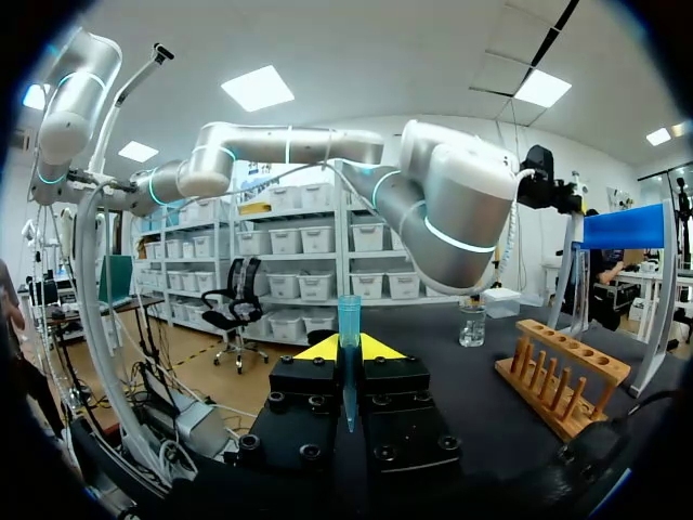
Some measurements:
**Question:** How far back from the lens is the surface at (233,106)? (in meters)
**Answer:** 1.970 meters.

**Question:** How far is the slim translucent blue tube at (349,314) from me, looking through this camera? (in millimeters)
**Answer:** 102 millimeters.

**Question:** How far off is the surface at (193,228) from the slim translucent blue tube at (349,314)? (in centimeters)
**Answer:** 306.7 centimeters.

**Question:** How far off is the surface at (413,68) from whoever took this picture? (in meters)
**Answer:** 1.574 meters.

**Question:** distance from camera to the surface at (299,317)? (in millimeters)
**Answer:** 2103 millimeters.

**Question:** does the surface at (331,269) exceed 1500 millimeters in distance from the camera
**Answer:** Yes.

